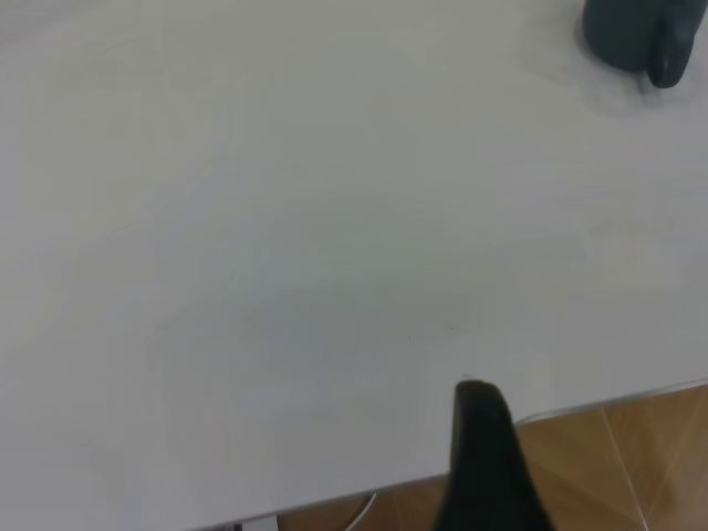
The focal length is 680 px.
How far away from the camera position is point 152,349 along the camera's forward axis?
463 mm

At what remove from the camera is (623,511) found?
47.46 inches

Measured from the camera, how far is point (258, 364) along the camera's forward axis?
17.90 inches

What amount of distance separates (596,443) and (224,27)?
1.010 m

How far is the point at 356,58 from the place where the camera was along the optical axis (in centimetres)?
56.0

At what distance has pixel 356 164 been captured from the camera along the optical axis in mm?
517

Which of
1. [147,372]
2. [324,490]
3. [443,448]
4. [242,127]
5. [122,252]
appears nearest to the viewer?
[443,448]

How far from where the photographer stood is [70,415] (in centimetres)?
44.7

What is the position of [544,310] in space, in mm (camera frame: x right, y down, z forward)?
(124, 25, 459)

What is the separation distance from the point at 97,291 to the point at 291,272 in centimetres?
13.8

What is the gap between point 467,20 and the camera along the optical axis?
57.1cm

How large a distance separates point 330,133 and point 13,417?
30.0cm

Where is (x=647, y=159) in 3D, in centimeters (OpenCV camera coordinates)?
(21.1, -8.4, 50.4)

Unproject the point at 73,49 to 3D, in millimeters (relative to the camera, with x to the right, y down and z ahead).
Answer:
(-244, -191, 581)

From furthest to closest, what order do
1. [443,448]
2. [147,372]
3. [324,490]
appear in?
[147,372], [324,490], [443,448]

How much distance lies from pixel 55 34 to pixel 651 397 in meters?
0.554

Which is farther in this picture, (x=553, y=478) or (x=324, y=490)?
(x=553, y=478)

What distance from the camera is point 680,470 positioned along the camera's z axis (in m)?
1.232

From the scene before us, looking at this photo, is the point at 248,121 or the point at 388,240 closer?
the point at 388,240

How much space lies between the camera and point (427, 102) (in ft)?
1.764

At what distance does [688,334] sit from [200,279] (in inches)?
13.07

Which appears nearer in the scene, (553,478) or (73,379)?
(73,379)

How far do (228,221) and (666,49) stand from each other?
1.105ft
